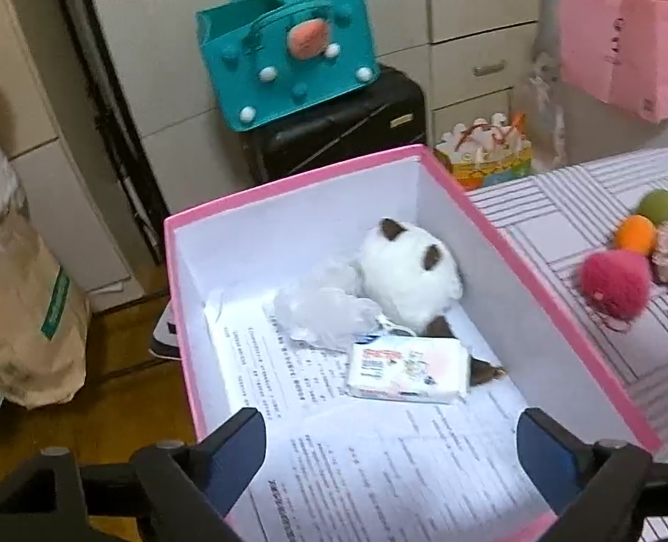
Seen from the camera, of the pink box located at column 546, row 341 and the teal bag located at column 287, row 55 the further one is the teal bag.
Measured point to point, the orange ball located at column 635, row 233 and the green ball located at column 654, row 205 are 5.2 centimeters apart.
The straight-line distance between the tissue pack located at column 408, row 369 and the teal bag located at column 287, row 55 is 65.8 centimeters.
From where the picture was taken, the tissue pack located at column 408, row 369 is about 34.4 centimeters away.
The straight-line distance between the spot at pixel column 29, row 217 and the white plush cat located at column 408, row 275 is 107.3 centimeters.
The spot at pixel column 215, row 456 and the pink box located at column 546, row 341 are 22.9 centimeters apart.
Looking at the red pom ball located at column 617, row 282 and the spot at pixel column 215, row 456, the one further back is the red pom ball located at column 617, row 282.
